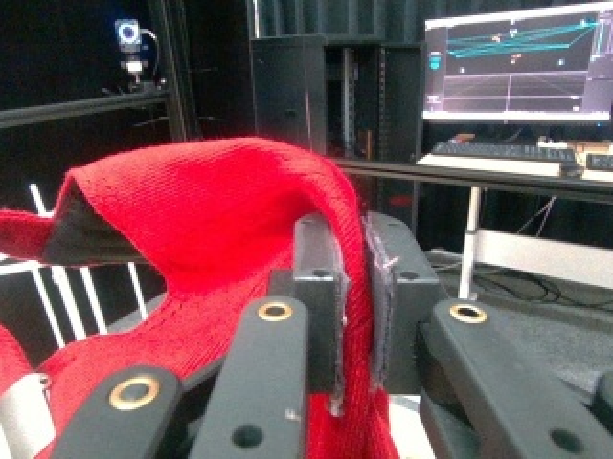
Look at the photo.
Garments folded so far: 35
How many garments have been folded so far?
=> 35 garments.
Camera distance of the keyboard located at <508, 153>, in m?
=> 1.33 m
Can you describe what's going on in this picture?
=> A dark gripper is pinching a piece of knitted fabric in what looks like a lab or studio. Behind it are a black cabinet, dark curtains and a desk with a monitor and keyboard. A camera-like device is mounted on a rail at the upper left.
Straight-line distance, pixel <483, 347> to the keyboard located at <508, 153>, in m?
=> 1.44 m
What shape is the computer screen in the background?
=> The screen is a wide rectangle.
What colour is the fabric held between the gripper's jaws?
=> The fabric is bright red.
